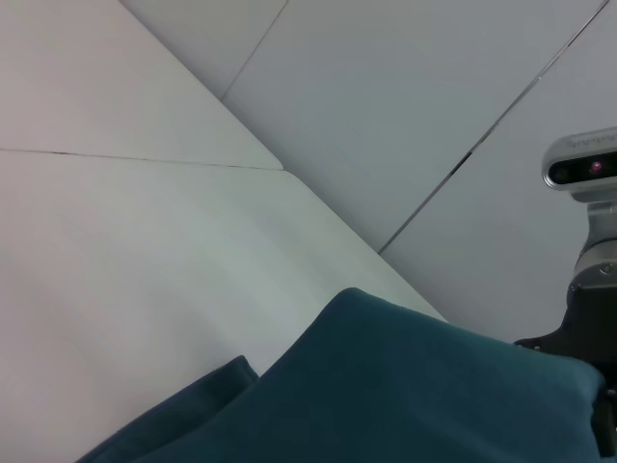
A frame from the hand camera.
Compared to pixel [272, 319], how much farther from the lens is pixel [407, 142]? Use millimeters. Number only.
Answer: 364
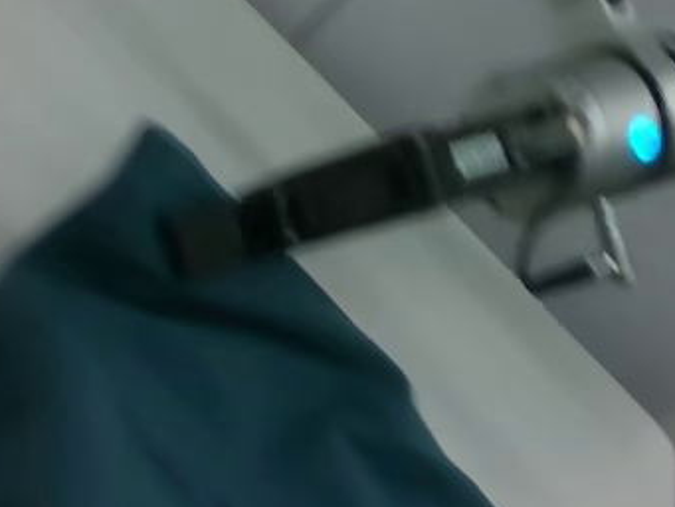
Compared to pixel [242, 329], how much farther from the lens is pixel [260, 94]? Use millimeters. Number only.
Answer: 266
